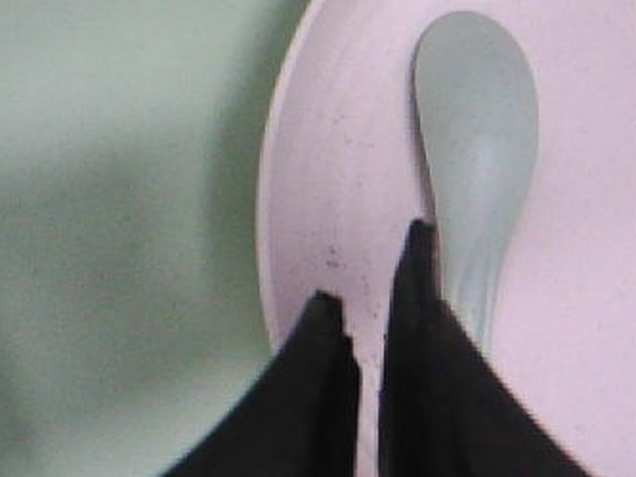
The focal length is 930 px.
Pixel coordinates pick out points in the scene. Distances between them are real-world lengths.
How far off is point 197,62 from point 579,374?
0.134 metres

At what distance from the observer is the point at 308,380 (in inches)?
3.92

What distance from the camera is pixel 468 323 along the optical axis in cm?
24.3

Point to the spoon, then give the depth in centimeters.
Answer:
(476, 145), 23.8 centimeters

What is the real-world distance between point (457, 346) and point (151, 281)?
0.132 metres

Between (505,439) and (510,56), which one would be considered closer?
(505,439)

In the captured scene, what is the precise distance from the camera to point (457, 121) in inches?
9.31

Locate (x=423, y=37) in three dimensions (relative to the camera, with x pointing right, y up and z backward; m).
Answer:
(0.028, 0.053, -0.242)

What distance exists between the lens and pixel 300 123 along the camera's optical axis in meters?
0.214

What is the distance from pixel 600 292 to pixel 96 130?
0.476 ft

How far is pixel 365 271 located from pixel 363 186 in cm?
2.2

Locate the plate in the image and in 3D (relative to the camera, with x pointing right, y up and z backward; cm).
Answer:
(619,23), at (9.1, 6.5, -27.4)

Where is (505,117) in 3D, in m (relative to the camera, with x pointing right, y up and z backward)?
(0.049, 0.032, -0.242)

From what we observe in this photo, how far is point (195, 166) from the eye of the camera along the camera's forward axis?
0.230m

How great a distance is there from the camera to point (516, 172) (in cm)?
24.5

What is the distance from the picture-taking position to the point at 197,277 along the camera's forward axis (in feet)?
0.747

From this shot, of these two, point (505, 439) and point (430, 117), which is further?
point (430, 117)

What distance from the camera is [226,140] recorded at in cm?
23.3
